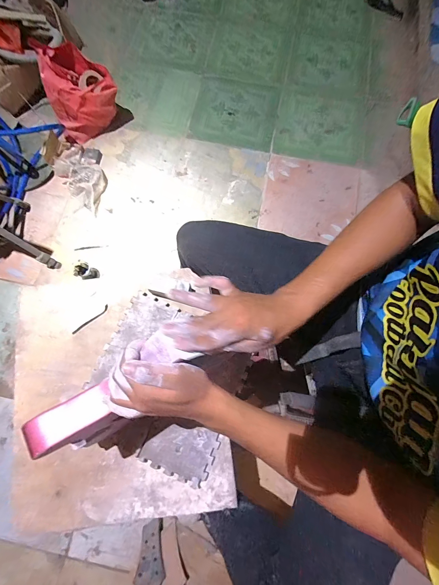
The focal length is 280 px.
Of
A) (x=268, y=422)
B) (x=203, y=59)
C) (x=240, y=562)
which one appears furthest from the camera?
(x=203, y=59)

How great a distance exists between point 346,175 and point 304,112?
1.207 ft

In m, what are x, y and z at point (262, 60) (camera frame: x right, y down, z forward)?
(0.205, -1.107, 1.353)

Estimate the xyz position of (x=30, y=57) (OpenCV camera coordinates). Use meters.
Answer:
(-0.722, -0.895, 1.078)

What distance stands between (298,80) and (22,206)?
4.444 feet

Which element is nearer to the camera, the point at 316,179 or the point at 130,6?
the point at 316,179

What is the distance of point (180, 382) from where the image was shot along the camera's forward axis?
318 mm

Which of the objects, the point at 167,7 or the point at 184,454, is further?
the point at 167,7

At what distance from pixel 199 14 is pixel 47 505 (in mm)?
1991

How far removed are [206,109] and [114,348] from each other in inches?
47.01

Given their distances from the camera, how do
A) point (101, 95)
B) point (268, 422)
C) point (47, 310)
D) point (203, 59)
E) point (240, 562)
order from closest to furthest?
point (268, 422), point (240, 562), point (47, 310), point (101, 95), point (203, 59)

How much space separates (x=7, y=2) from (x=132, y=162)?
0.881 metres

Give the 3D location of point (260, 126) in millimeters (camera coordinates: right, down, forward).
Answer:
(182, -741, 1261)

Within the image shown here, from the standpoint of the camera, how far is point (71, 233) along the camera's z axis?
1145 millimetres

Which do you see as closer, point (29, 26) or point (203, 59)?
point (29, 26)

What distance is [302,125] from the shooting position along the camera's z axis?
129.2 centimetres

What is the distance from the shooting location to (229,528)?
1.764ft

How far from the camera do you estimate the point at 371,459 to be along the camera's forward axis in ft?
1.041

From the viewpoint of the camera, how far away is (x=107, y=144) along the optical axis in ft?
4.018

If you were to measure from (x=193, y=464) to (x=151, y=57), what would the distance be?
1.724 m

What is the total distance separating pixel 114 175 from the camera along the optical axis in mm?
1216

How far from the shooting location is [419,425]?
0.317 metres

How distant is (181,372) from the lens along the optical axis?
320 millimetres
